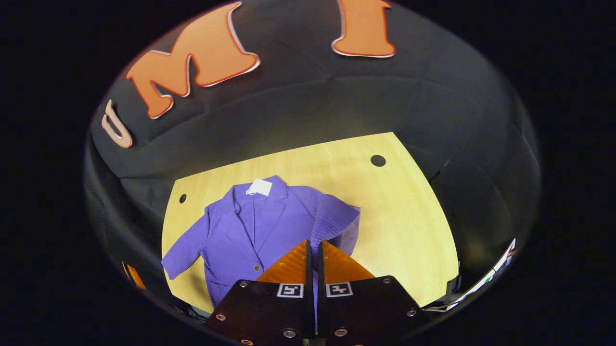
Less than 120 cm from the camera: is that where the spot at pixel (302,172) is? yep
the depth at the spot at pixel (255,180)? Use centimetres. 52.3
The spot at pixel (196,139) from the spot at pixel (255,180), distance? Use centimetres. 27.3
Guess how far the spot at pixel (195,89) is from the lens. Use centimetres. 23.2
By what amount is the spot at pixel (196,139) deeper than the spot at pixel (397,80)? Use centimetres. 9.9
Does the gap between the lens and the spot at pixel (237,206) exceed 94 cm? nope
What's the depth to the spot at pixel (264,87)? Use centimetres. 29.6
